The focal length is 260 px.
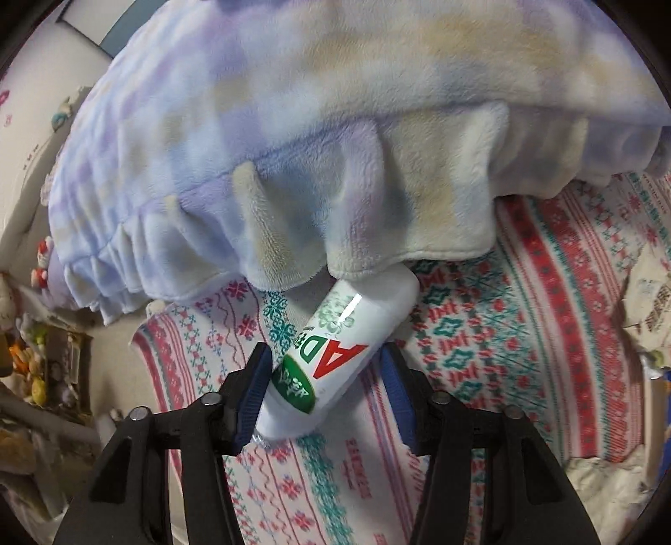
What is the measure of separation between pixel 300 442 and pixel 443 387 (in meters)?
0.087

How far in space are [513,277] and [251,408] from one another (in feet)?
0.449

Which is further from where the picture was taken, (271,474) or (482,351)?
(271,474)

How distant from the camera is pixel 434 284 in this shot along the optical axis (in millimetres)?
127

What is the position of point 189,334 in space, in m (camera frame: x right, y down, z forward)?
(-0.105, 0.040, 0.174)

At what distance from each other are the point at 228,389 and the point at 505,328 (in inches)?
5.06

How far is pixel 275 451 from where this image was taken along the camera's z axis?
0.134 metres

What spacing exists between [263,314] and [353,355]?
7.6cm

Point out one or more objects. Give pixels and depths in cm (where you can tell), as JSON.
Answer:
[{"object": "white bedsheet", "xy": [524, 336], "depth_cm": 10.1}, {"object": "pastel plaid blanket", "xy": [336, 126]}, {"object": "white bottle", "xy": [340, 361], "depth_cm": 10.0}]

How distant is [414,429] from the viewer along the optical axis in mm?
61

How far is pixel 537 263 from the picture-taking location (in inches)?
4.18

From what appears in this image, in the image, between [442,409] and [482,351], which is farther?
[482,351]

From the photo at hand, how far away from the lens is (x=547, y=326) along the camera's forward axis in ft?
0.317

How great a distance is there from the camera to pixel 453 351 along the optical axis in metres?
0.115

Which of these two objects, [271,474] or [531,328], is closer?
[531,328]

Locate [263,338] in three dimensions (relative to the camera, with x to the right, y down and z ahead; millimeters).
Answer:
(-39, 35, 153)

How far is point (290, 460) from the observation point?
12.9 cm

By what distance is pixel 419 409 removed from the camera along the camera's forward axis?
6.8 centimetres
